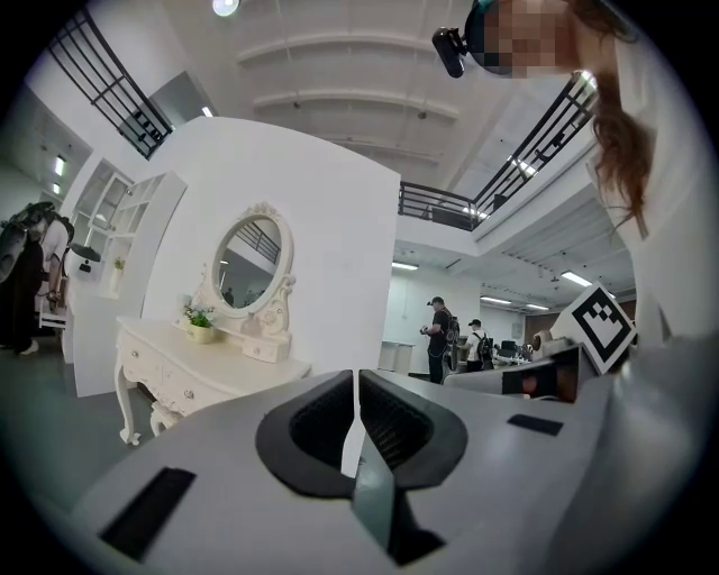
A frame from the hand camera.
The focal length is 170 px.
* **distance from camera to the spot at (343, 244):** 920 mm
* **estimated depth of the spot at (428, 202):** 2942 mm
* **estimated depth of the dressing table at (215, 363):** 465 mm
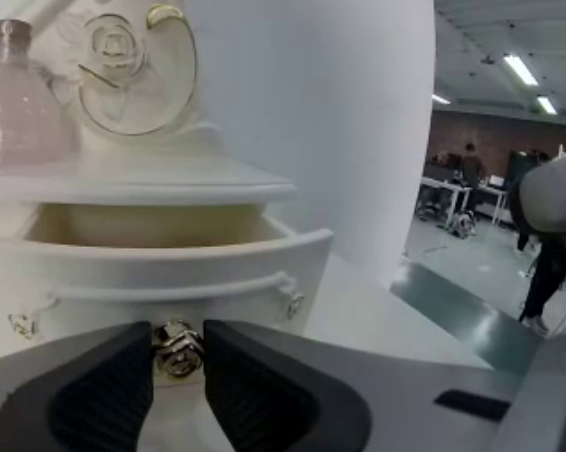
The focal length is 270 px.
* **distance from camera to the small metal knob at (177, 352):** 99 mm
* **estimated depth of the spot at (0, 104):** 95 mm
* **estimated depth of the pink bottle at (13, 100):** 102 mm
